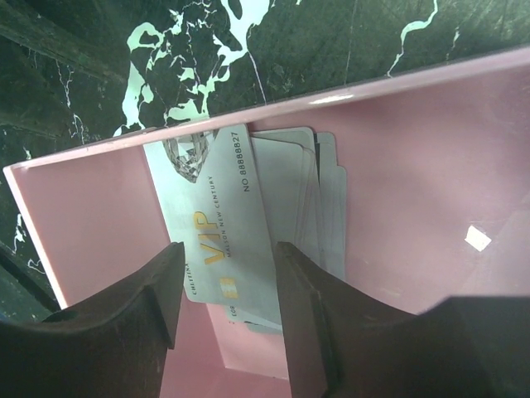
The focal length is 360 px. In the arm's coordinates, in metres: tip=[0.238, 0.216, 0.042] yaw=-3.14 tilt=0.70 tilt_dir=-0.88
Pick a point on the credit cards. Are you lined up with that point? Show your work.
Credit cards: at (214, 199)
Spot straight below the gripper: (243, 222)
Offset right in the image ≈ -0.016 m
Offset up in the image ≈ 0.010 m
Image right, in the arm's axes = (cos(yaw), sin(yaw)) = (cos(-3.14), sin(-3.14)) = (-1.000, -0.002)
Image up, in the arm's axes = (-sin(yaw), cos(yaw)) = (0.002, -1.000)
Move = offset right * image right + offset up * image up = -0.016 * (-1.000, -0.002) + 0.010 * (0.002, -1.000) = (0.016, -0.010) m
New position = tip + move = (0.238, 0.216) + (0.016, -0.010) = (0.254, 0.206) m
Distance to move = sqrt(0.016^2 + (-0.010)^2) = 0.019 m
Lined up (within 0.02 m)? 0.019 < 0.02, so yes
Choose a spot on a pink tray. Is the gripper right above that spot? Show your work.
Pink tray: at (89, 224)
Spot straight below the gripper: (243, 222)
Offset right in the image ≈ -0.057 m
Offset up in the image ≈ 0.004 m
Image right, in the arm's axes = (cos(yaw), sin(yaw)) = (cos(-3.14), sin(-3.14)) = (-1.000, -0.002)
Image up, in the arm's axes = (-sin(yaw), cos(yaw)) = (0.002, -1.000)
Move = offset right * image right + offset up * image up = -0.057 * (-1.000, -0.002) + 0.004 * (0.002, -1.000) = (0.057, -0.004) m
New position = tip + move = (0.238, 0.216) + (0.057, -0.004) = (0.295, 0.212) m
Distance to move = sqrt(0.057^2 + (-0.004)^2) = 0.057 m
Lined up (within 0.02 m)? 0.057 >= 0.02, so no
